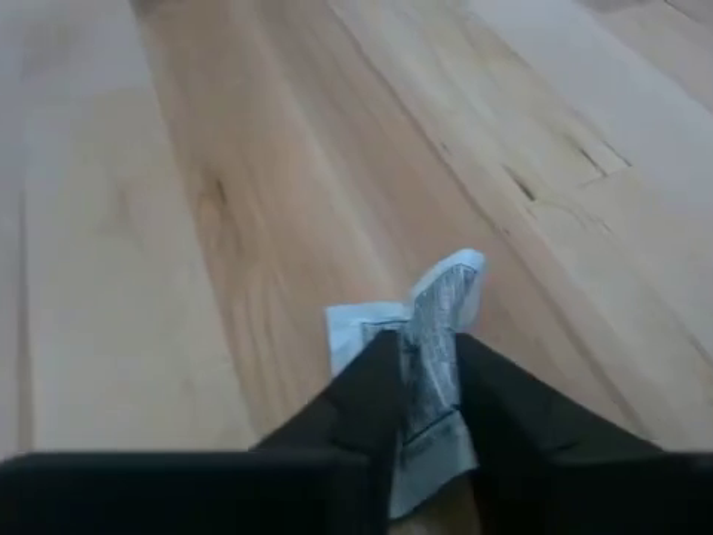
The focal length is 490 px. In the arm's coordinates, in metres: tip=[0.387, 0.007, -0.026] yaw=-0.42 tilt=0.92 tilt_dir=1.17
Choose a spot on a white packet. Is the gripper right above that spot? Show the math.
White packet: pixel (415, 349)
Spot straight below the gripper: (426, 350)
Error right in the picture ≈ -0.003 m
Error up in the picture ≈ -0.005 m
Picture right, in the arm's axes = (cos(yaw), sin(yaw)) = (cos(-0.42), sin(-0.42)) = (0.913, -0.408)
Picture up, in the arm's axes = (-sin(yaw), cos(yaw)) = (0.408, 0.913)
Move = error right · picture right + error up · picture up = -0.003 · (0.913, -0.408) + (-0.005) · (0.408, 0.913) = (-0.005, -0.003) m
New position = tip + move = (0.387, 0.007) + (-0.005, -0.003) = (0.382, 0.004) m
Length of the move = √((-0.005)² + (-0.003)²) = 0.006 m
Lined up (within 0.02 m)? 0.006 < 0.02, so yes
